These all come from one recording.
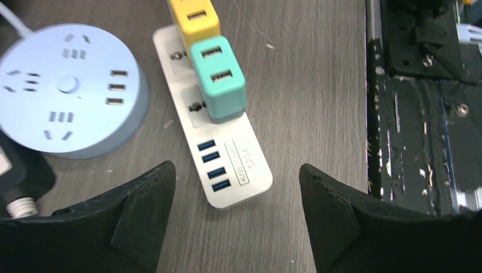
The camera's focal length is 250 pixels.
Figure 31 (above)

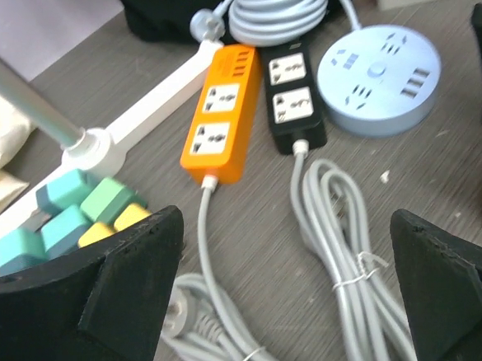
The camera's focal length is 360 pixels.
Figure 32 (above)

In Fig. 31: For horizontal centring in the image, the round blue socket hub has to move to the right.
